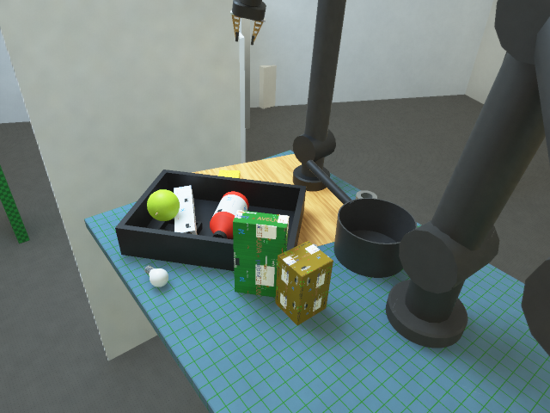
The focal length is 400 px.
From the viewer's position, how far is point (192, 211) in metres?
0.94

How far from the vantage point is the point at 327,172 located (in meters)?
1.16

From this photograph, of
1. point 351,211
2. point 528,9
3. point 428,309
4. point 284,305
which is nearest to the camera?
point 528,9

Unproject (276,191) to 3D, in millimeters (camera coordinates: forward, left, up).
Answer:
(1027, -3, 38)

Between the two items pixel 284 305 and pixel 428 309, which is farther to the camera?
pixel 284 305

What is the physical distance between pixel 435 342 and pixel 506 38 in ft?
1.63

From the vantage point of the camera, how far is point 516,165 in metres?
0.52

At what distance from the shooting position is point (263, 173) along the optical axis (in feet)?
3.99

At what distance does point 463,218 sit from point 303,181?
0.58m

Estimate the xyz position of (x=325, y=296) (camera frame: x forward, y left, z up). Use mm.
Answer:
(761, -95, -170)

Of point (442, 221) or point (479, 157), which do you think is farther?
point (442, 221)

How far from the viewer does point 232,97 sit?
1489 millimetres

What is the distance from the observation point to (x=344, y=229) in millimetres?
845

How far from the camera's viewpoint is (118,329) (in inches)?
65.53

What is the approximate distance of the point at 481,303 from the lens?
812mm

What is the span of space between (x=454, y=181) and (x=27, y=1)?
3.468 ft

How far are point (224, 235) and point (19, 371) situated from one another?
1.36m

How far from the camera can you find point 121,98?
1.23 metres

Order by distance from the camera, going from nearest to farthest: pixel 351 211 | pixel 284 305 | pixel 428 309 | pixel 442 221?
1. pixel 442 221
2. pixel 428 309
3. pixel 284 305
4. pixel 351 211

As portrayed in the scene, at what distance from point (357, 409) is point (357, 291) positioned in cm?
25.2

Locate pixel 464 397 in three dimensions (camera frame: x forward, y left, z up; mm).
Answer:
(644, -303, -305)

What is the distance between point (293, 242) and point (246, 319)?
18.3 centimetres

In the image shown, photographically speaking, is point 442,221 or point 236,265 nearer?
point 442,221
